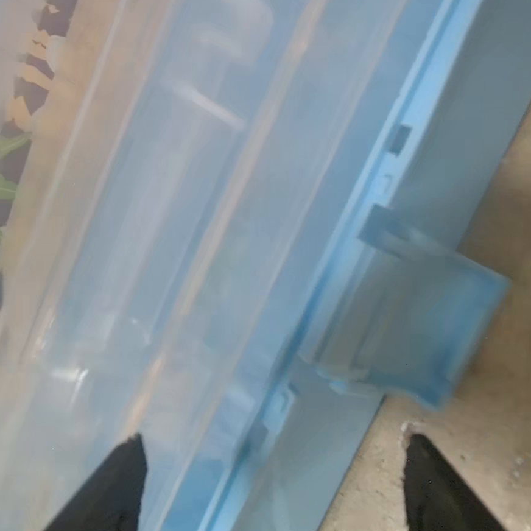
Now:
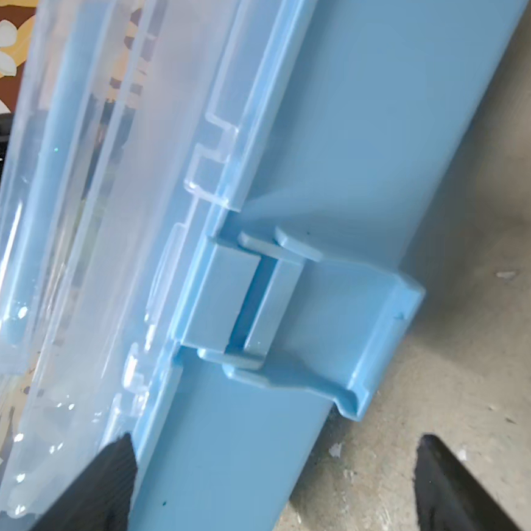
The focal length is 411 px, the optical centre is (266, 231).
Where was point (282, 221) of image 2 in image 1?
moved
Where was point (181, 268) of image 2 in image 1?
moved
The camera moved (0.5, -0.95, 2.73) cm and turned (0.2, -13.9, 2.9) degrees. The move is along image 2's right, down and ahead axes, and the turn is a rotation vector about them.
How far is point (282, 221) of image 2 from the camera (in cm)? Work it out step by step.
Match in image 1: it moved, so can't triangulate
Depth by eye ≈ 11.1 cm
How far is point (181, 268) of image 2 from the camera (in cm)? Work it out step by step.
Match in image 1: it moved, so can't triangulate
Depth by eye ≈ 11.2 cm
